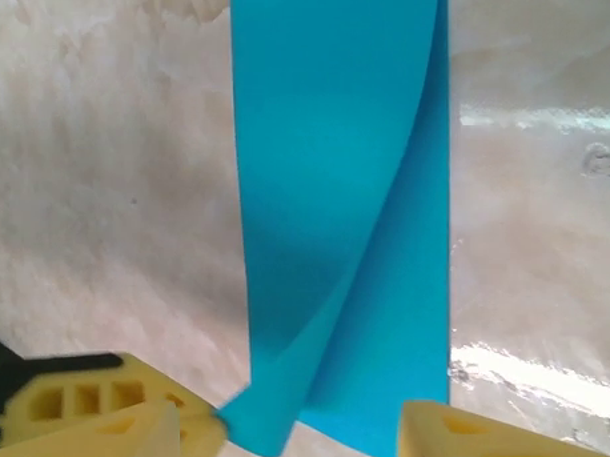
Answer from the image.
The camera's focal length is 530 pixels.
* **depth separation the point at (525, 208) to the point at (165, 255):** 0.125 m
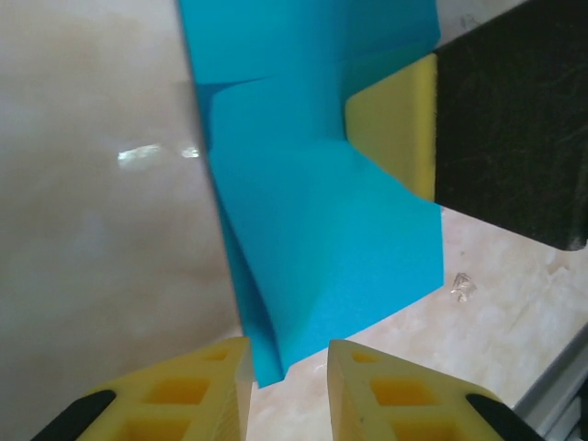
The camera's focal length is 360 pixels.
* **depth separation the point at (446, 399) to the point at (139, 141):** 0.024 m
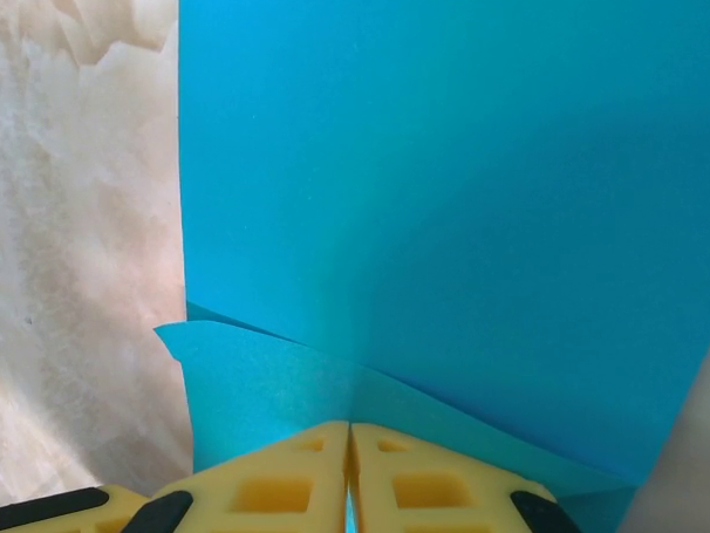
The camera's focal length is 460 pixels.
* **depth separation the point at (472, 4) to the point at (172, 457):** 0.076 m
